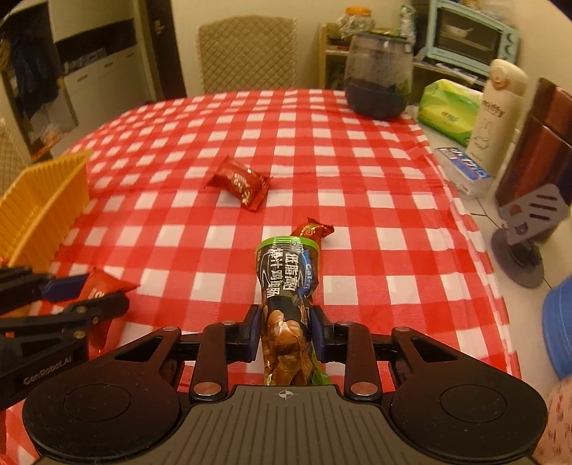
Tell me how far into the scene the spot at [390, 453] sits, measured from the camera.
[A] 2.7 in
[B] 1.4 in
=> [B] 1.4 in
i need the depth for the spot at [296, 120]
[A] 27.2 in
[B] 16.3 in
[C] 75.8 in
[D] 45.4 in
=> [B] 16.3 in
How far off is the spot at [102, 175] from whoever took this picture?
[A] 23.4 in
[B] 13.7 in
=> [B] 13.7 in
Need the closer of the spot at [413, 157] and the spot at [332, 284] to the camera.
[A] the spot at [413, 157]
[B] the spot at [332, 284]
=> [B] the spot at [332, 284]
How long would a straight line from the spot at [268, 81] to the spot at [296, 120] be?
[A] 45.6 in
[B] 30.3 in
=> [B] 30.3 in
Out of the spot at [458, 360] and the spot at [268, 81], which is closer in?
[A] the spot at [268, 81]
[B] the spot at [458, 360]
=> [B] the spot at [458, 360]
